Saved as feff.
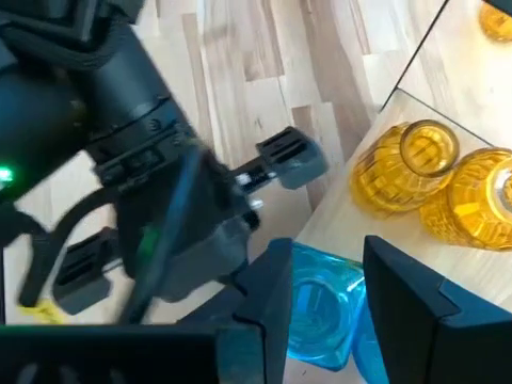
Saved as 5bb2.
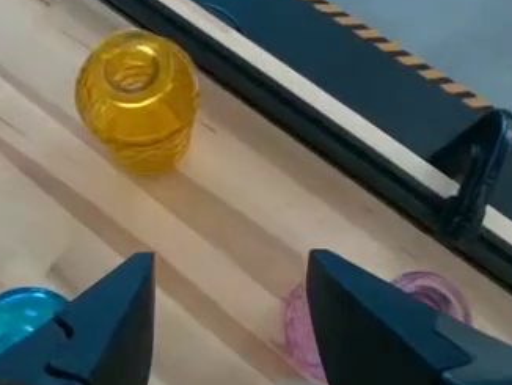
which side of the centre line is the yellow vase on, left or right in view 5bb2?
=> left
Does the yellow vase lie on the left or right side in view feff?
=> right
